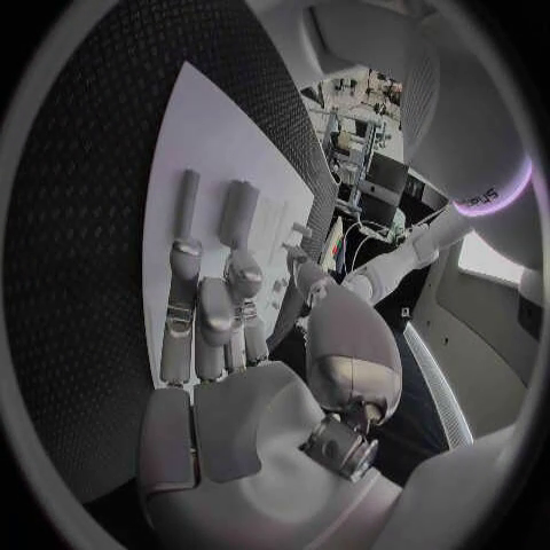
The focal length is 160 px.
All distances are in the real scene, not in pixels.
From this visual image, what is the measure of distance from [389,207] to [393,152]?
210.9 cm

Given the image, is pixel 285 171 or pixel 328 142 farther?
pixel 328 142

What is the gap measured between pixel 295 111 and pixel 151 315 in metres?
0.31

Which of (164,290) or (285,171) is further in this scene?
(285,171)

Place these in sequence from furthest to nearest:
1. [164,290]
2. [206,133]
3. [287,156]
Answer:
[287,156], [164,290], [206,133]

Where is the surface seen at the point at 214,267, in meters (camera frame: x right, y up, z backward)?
(-0.072, 0.007, -0.188)

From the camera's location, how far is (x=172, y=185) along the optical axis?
0.351 ft

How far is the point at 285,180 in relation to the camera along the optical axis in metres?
0.25

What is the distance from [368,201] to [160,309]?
1382 millimetres

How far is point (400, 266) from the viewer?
0.39 meters

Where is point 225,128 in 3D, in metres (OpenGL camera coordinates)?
(-0.046, 0.118, -0.125)

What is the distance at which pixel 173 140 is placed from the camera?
0.299 feet

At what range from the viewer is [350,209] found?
3.501 ft

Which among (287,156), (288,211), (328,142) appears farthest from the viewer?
(328,142)

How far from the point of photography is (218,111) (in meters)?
0.11

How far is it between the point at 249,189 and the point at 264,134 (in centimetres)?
8.5

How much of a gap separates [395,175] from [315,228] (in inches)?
38.82

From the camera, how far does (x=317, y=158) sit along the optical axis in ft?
1.11

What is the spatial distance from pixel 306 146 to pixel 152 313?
34.5 cm

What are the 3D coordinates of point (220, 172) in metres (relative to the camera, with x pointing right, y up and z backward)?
(-0.053, 0.086, -0.143)

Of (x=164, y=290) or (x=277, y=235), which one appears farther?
(x=277, y=235)

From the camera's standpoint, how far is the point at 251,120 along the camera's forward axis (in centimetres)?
14.5

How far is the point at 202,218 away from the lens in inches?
5.78
